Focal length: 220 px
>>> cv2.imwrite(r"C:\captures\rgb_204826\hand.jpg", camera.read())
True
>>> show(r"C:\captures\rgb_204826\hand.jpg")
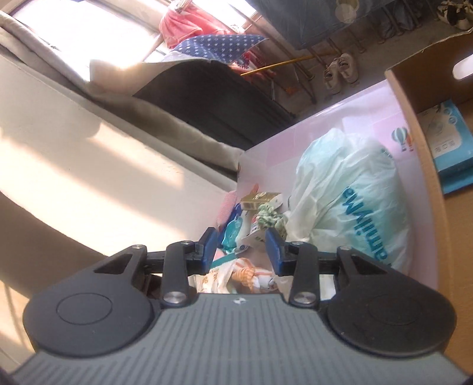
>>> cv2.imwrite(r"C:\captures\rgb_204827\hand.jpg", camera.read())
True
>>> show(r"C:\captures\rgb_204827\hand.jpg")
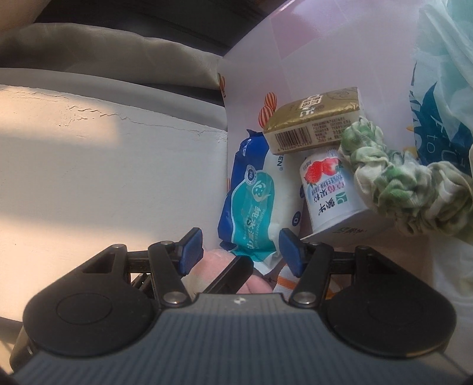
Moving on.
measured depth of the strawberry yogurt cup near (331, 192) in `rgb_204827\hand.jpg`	13.5 cm.
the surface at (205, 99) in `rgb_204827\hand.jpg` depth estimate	34.0 cm.
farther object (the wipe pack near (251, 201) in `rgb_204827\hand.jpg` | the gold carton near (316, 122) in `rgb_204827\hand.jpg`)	The wipe pack.
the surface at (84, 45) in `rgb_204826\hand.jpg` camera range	106.0 cm.
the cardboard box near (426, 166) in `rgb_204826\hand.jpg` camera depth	13.9 cm.
